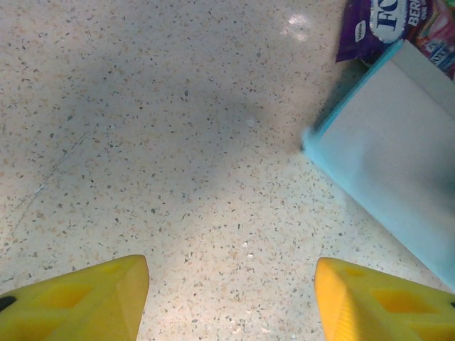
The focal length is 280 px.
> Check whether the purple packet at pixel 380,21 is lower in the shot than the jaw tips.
No.
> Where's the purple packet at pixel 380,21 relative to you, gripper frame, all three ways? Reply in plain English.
The end effector reaches the purple packet at pixel 380,21 with its fingertips after moving 14.6cm to the right, 8.1cm up and 24.3cm forward.
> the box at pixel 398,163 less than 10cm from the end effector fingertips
no
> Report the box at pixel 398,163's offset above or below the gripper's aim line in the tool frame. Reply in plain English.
In gripper coordinates, the vertical correction needed to align with the box at pixel 398,163 is 4.3cm down.
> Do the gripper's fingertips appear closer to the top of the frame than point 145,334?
Yes.
